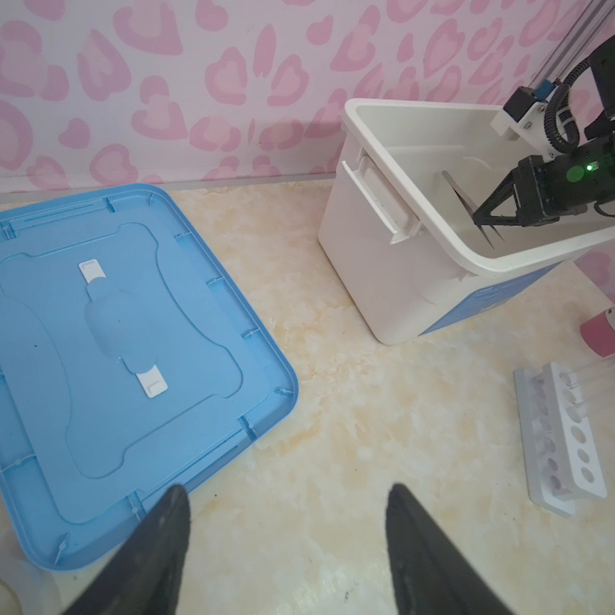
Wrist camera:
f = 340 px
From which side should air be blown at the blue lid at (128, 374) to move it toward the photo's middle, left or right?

left

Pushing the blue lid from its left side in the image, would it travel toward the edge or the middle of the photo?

the middle

